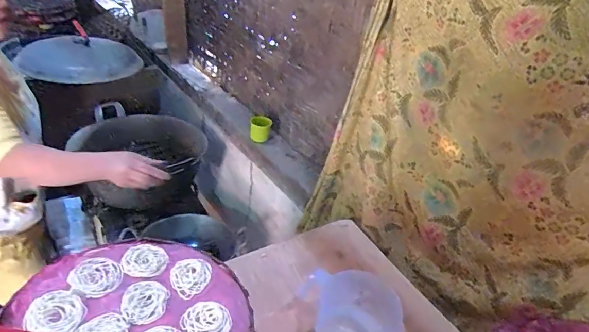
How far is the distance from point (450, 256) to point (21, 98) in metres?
1.21

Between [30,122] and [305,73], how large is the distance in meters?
0.85

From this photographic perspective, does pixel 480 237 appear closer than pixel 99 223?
Yes

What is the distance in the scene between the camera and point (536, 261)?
28.62 inches

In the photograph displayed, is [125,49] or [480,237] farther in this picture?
[125,49]

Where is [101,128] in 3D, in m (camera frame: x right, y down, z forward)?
(-0.801, -0.157, 1.696)

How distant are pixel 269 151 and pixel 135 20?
1249mm

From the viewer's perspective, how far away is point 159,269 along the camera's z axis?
2.445 feet

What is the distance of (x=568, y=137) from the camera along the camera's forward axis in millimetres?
627

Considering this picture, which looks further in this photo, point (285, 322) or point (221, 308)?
point (285, 322)

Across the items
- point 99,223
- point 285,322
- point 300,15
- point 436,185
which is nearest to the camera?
point 285,322

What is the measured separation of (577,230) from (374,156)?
0.43 m

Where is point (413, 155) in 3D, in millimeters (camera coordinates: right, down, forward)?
(258, -23, 886)

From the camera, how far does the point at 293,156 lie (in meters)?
1.44

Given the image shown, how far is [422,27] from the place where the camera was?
2.629 feet

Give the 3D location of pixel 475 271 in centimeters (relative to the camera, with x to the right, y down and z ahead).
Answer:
(37.1, 21.7, 84.0)

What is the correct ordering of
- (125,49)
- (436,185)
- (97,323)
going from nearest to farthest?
(97,323), (436,185), (125,49)

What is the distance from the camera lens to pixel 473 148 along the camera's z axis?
2.526 feet

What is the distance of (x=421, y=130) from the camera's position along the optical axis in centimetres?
85.4

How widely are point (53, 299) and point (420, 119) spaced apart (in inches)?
29.53

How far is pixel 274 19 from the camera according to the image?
1402 millimetres

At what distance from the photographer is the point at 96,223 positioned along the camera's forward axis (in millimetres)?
1604

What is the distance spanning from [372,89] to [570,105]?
434mm
